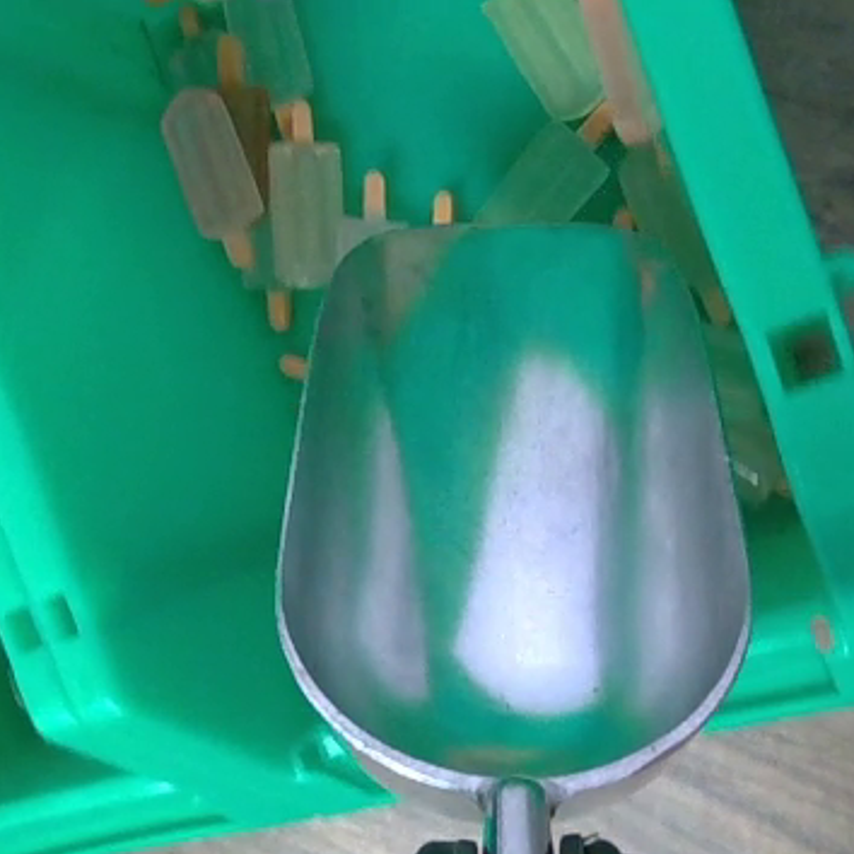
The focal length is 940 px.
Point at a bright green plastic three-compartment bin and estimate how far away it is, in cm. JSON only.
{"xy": [63, 539], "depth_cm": 14.1}
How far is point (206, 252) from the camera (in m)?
0.190
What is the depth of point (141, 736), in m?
0.150
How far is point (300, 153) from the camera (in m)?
0.187
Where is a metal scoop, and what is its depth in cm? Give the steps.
Location: (515, 570)
Endpoints: (300, 681), (732, 681)
Apparent size = 732 − 300 = 432 px
True size ≈ 4.8 cm
Distance = focal length × true size / apparent size = 940 × 4.8 / 432 = 10.4 cm
